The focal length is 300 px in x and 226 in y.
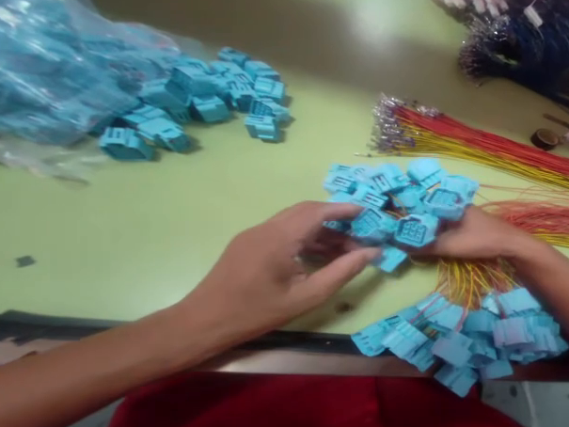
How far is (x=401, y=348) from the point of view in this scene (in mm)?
209

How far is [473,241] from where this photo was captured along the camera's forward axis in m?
0.21

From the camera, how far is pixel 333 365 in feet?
0.88

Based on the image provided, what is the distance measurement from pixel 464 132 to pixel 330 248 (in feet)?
0.99

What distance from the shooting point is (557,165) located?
0.34 metres

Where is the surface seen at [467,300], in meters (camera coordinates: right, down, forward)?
(0.151, 0.109, 0.242)

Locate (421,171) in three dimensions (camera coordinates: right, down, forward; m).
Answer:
(0.102, -0.051, 0.243)

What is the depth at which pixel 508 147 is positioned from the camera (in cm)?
36.0

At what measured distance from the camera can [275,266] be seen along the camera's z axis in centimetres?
20.4

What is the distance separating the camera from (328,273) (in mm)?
223

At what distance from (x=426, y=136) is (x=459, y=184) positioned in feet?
0.66

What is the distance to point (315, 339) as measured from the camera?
0.917 ft

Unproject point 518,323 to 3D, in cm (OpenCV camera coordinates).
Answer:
(16.3, 11.6, 18.1)

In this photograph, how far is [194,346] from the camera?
0.21 metres
